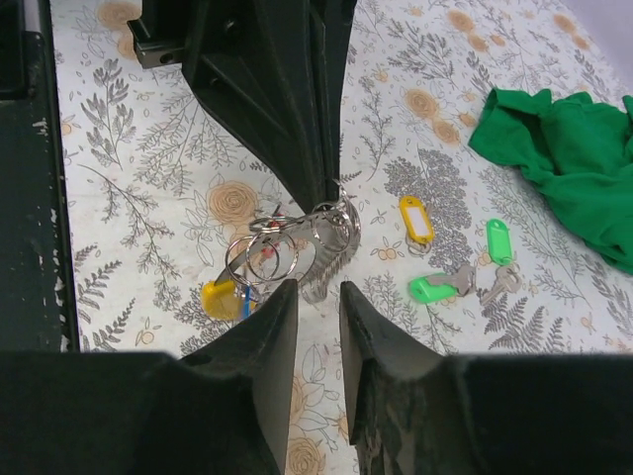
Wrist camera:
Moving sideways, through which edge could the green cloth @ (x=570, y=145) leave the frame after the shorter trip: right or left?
Right.
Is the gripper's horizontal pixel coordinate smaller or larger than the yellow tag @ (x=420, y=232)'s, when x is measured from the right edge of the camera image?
Larger.
